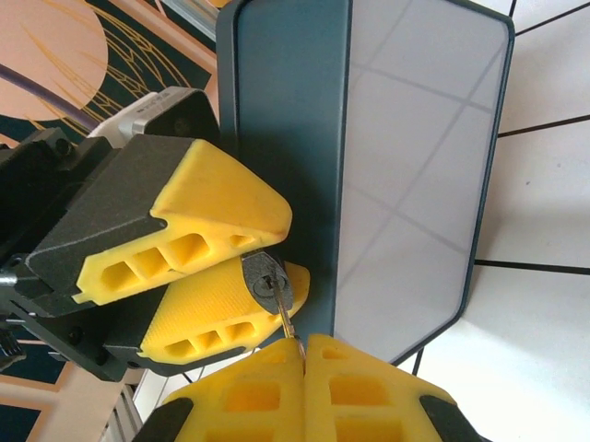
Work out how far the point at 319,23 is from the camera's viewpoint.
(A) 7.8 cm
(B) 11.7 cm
B
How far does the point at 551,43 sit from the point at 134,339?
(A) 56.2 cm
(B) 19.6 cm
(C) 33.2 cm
C
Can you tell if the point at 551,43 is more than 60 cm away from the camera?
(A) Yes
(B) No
B
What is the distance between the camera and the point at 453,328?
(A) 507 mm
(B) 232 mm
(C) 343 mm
B
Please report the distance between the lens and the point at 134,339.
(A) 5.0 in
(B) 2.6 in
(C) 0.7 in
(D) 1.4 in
A
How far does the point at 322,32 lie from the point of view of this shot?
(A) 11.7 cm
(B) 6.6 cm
A
